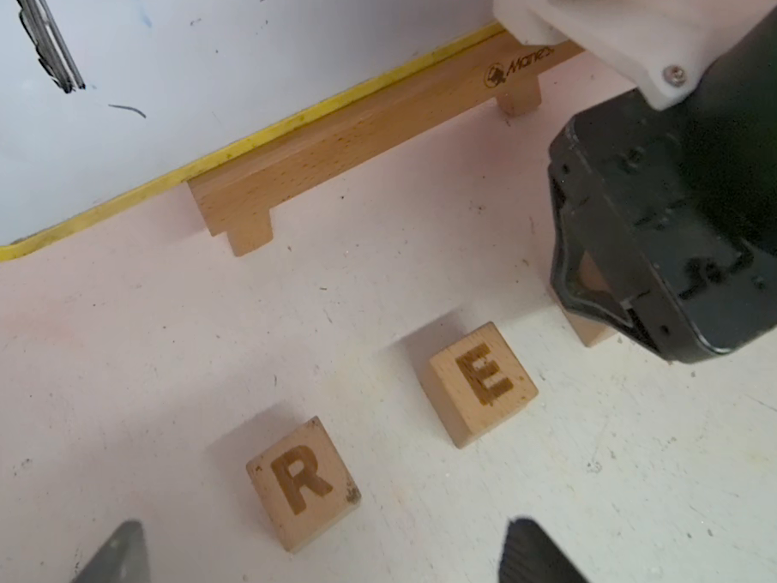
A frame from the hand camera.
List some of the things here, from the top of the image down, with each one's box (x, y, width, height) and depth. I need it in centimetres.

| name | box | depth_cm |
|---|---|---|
| wooden board stand | [189, 33, 392, 223] | 21.6 |
| wooden letter block | [420, 322, 118, 126] | 20.6 |
| wooden letter block | [246, 418, 115, 134] | 19.2 |

